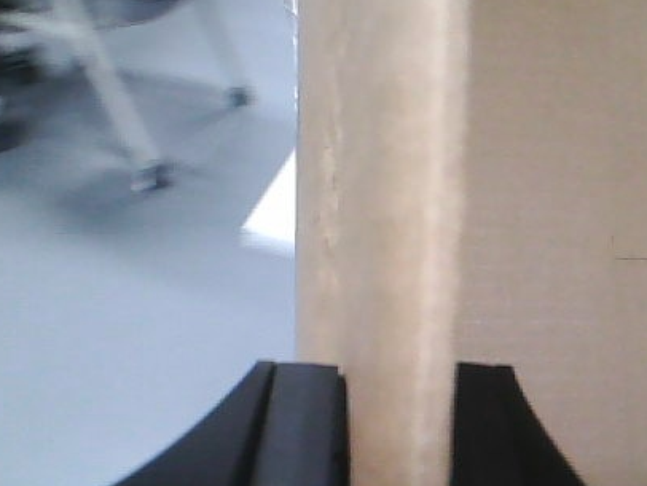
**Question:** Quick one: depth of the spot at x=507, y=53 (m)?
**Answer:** around 0.34 m

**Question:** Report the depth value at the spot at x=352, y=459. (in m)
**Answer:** around 0.09 m

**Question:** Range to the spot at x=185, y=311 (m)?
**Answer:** around 1.56 m

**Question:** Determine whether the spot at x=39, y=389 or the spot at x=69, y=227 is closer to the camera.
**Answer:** the spot at x=39, y=389

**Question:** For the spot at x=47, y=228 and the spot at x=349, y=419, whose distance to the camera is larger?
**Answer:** the spot at x=47, y=228

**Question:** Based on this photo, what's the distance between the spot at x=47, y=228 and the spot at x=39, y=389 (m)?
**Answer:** around 0.38 m

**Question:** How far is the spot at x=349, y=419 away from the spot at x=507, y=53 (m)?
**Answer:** around 0.28 m

